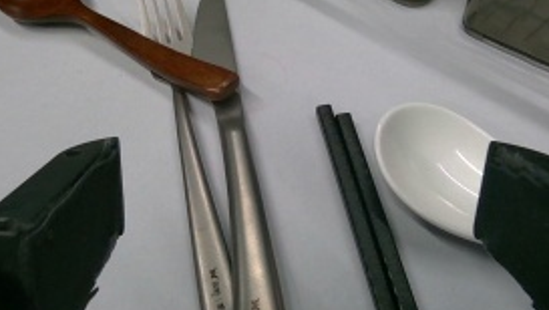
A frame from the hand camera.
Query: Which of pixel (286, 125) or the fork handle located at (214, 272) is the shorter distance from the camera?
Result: the fork handle located at (214, 272)
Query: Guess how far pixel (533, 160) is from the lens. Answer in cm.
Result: 7.8 centimeters
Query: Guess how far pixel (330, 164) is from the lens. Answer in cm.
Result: 16.2 centimeters
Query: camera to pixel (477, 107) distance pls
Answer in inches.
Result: 6.8 inches
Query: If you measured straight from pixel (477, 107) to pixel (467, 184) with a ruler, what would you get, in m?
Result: 0.045 meters
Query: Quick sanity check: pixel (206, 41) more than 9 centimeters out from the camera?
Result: yes
